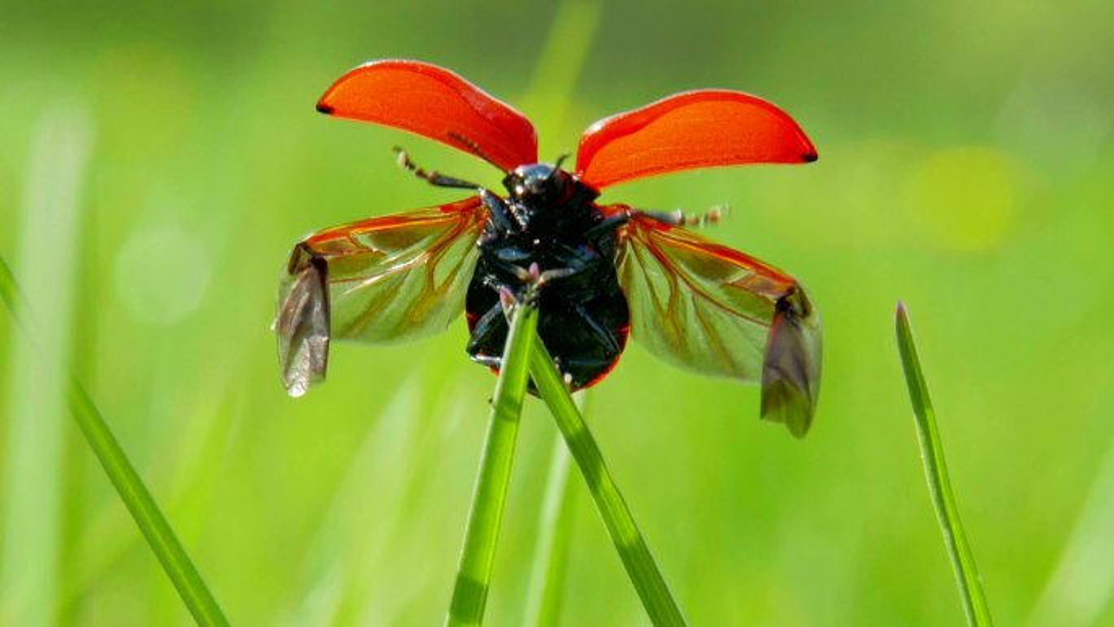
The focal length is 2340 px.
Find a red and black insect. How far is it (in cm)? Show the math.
Position in the image: (559, 246)
Endpoints: (295, 246), (803, 290)
Size in pixels = sqrt((803 - 295)^2 + (290 - 246)^2) = 510 px
Physical size ≈ 1.9 cm
Depth = focal length * physical size / size in pixels = 2340 * 1.9 / 510 = 8.7 cm
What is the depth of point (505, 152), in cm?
8.8
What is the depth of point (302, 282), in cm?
8.7
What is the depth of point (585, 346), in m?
0.089
